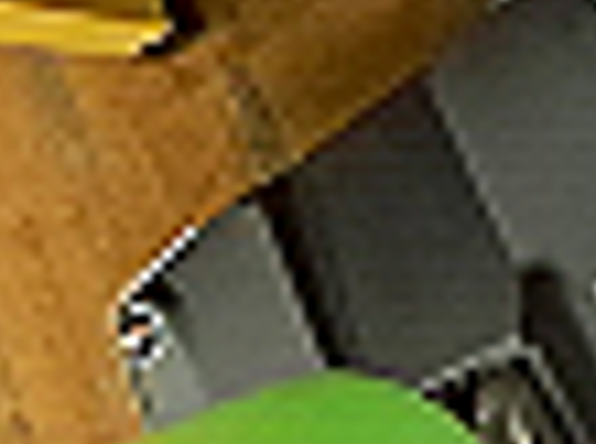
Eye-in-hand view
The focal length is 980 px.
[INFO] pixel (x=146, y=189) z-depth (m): 1.308
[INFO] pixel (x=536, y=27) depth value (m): 0.670
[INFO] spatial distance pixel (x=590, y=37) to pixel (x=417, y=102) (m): 0.149
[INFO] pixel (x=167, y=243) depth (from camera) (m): 1.290
